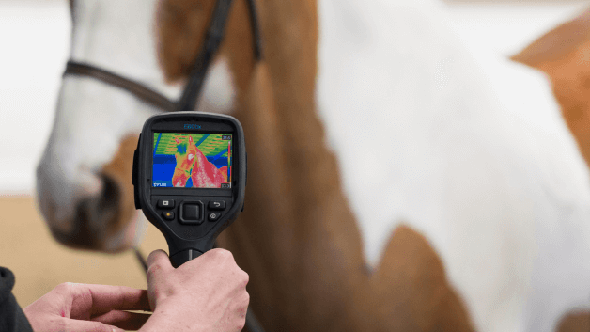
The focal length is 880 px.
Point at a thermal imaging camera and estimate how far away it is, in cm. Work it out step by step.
Location: (190, 178)
Edges: (186, 260), (194, 112)
Apparent size = sqrt((194 - 186)^2 + (260 - 112)^2) = 148 px
True size: about 16.0 cm
Depth = focal length * true size / apparent size = 880 * 16.0 / 148 = 95.1 cm
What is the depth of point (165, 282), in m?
0.892
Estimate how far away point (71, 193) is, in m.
1.416
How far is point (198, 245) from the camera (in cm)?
92.8
